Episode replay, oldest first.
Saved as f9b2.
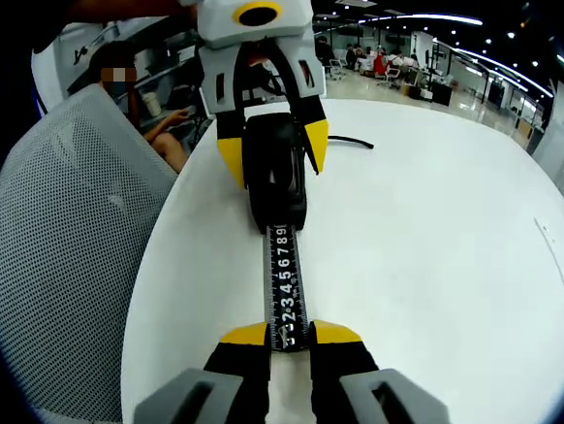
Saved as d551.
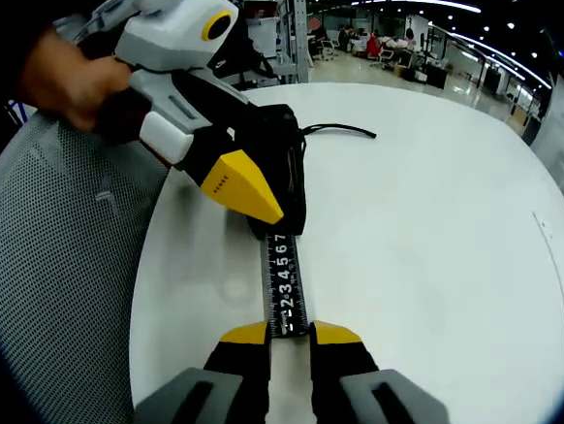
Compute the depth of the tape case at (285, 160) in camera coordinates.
5.0 inches.
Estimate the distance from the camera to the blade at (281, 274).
5.2 inches.
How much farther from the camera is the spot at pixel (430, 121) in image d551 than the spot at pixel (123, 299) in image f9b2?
5.7 inches.
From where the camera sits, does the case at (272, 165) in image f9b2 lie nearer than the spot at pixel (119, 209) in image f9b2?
Yes.
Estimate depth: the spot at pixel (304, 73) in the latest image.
30.0 inches.
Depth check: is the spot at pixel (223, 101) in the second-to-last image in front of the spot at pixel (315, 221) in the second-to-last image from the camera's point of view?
Yes.
